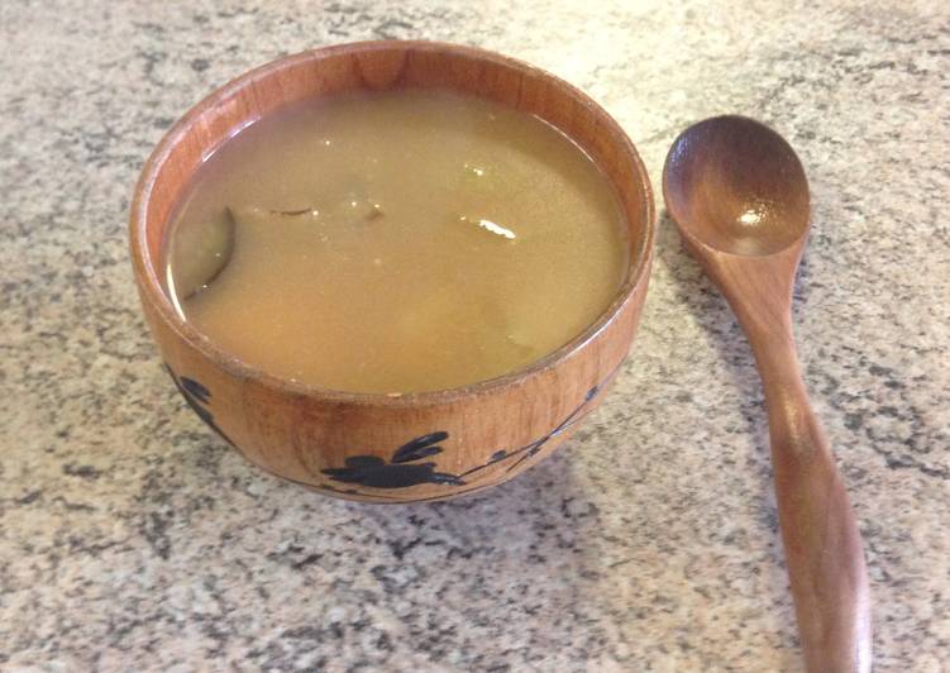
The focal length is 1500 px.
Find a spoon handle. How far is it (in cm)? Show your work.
Pixel: (812, 515)
Edge pixels: (772, 325), (848, 669)
Size in pixels = sqrt((848 - 772)^2 + (669 - 325)^2) = 352 px
Actual size ≈ 7.9 cm
Depth = focal length * actual size / size in pixels = 1500 * 7.9 / 352 = 33.7 cm
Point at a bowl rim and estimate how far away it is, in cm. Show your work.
Pixel: (376, 397)
Edge pixels: (129, 238), (653, 227)
Size in pixels = sqrt((653 - 129)^2 + (238 - 227)^2) = 524 px
Actual size ≈ 10.8 cm
Depth = focal length * actual size / size in pixels = 1500 * 10.8 / 524 = 30.9 cm
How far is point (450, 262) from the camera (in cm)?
34.0
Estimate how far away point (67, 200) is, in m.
0.429
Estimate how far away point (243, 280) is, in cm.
33.8
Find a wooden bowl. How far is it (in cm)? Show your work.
Pixel: (383, 421)
Edge pixels: (258, 68), (497, 482)
Size in pixels = sqrt((497 - 258)^2 + (482 - 68)^2) = 478 px
Actual size ≈ 9.9 cm
Depth = focal length * actual size / size in pixels = 1500 * 9.9 / 478 = 31.1 cm
